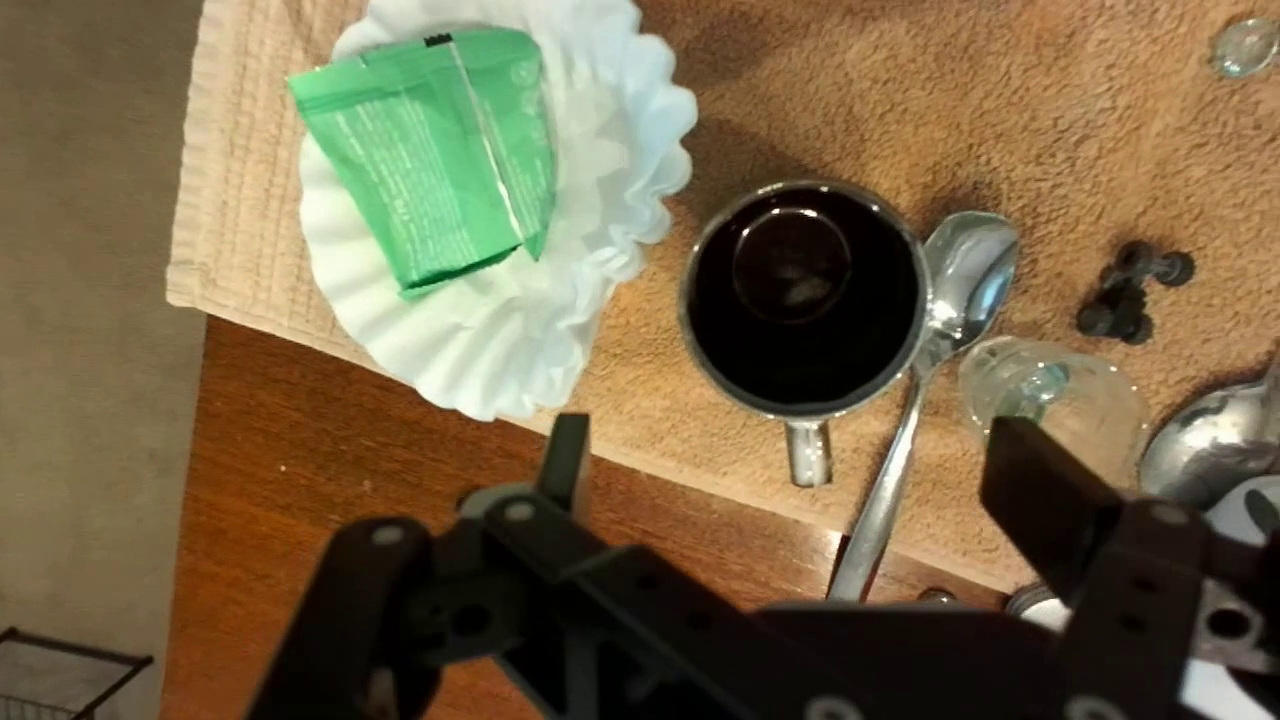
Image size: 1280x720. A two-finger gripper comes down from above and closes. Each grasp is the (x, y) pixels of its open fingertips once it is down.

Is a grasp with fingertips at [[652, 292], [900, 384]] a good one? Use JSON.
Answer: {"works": true}

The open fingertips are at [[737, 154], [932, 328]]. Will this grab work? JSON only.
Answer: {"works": true}

